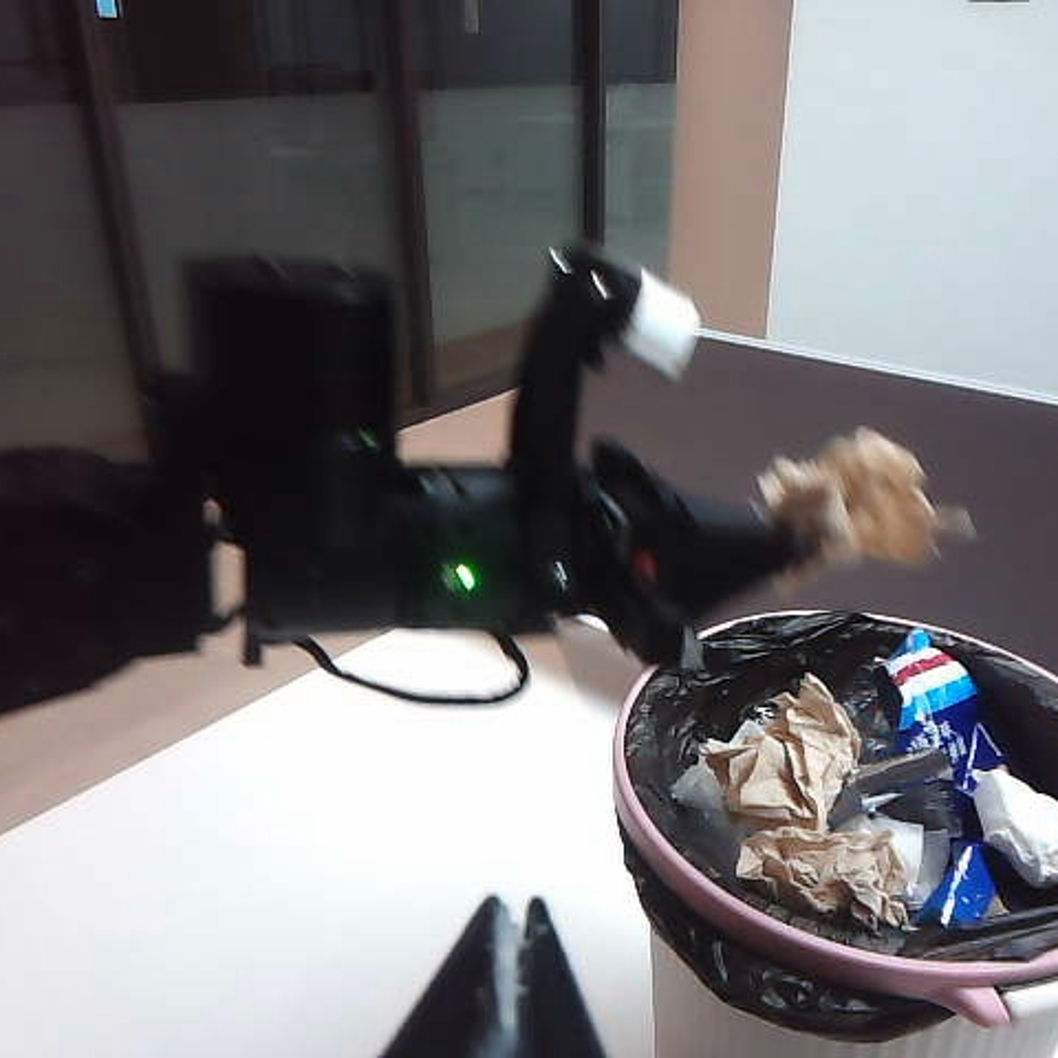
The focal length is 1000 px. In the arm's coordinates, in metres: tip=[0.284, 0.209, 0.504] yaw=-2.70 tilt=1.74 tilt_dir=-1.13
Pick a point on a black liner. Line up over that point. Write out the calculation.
Black liner: pixel (668, 772)
Spot straight below the gripper: below the picture
Error right in the picture ≈ 0.030 m
Error up in the picture ≈ 0.345 m
Picture right, in the arm's axes = (cos(yaw), sin(yaw)) = (cos(-2.70), sin(-2.70)) = (-0.904, -0.427)
Picture up, in the arm's axes = (-sin(yaw), cos(yaw)) = (0.427, -0.904)
Move = error right × picture right + error up × picture up = 0.030 × (-0.904, -0.427) + 0.345 × (0.427, -0.904) = (0.120, -0.325) m
Goal = tip + move = (0.284, 0.209) + (0.120, -0.325) = (0.404, -0.116) m
Length of the move = √(0.120² + (-0.325)²) = 0.346 m
Lined up before moving (within 0.02 m)? 0.346 ≥ 0.02, so no
